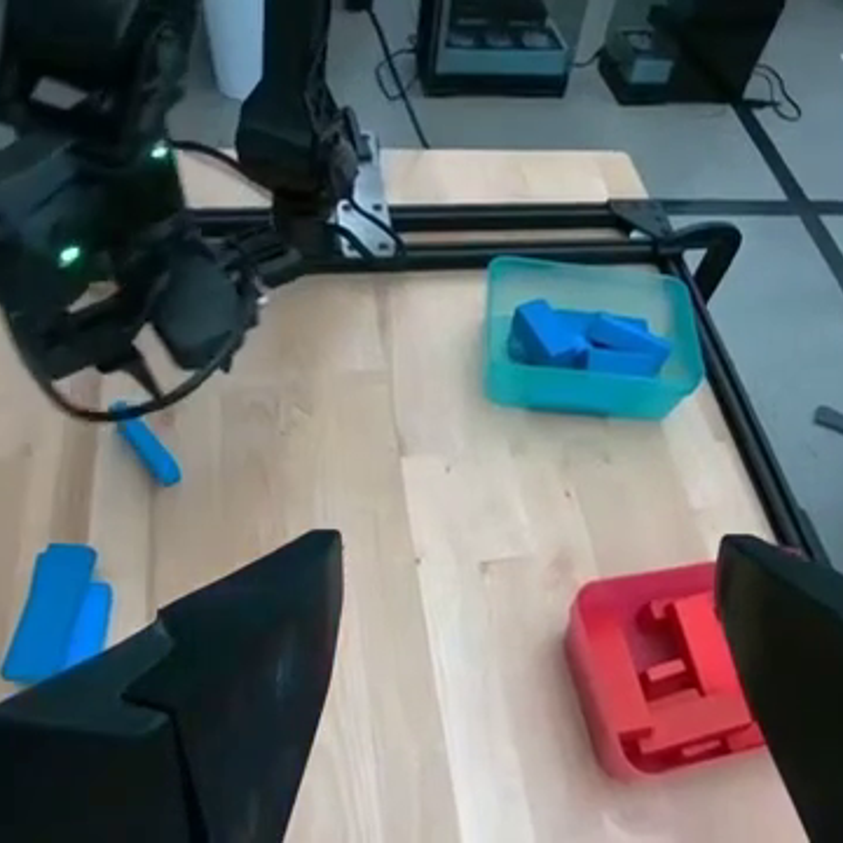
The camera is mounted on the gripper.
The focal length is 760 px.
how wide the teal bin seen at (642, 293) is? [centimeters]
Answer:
19.4cm.
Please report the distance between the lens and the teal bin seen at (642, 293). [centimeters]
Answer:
74.5cm.
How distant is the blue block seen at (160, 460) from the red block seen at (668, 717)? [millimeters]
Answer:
406mm.
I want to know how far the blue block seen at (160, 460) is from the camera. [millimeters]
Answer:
573mm.
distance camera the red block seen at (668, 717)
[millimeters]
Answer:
488mm.
